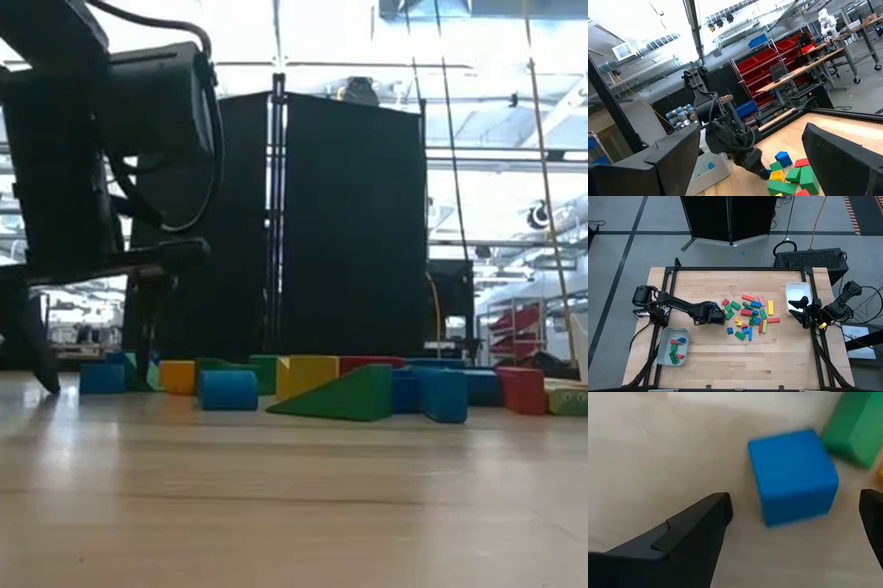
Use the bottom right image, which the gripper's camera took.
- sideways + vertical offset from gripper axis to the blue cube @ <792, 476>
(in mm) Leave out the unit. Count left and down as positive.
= (0, -16)
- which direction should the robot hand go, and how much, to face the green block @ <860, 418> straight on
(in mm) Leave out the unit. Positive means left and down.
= (-25, -38)
